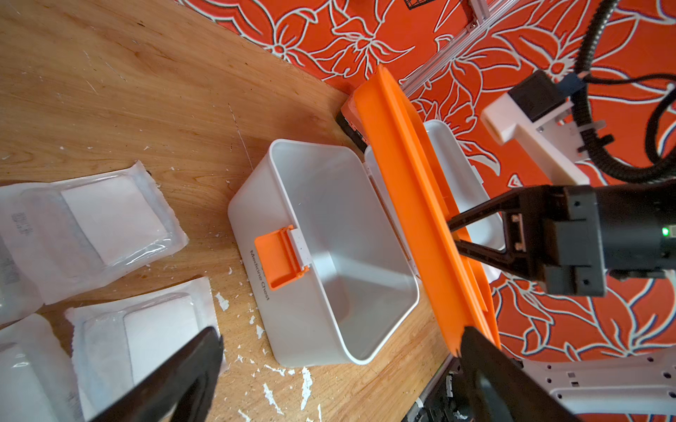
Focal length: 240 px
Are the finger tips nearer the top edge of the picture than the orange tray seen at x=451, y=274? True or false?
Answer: False.
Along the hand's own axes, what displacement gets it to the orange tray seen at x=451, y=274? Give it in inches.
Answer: Right 3.2 inches, down 1.3 inches, forward 2.8 inches.
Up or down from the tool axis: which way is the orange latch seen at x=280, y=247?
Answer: Down.
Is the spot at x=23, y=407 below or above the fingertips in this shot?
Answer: Below.
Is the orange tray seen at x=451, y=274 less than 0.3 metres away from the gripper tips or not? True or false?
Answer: True.
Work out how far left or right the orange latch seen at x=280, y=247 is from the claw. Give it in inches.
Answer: Left 2.2 inches.
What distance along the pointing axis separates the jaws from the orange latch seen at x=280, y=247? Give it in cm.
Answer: 11.1 centimetres.
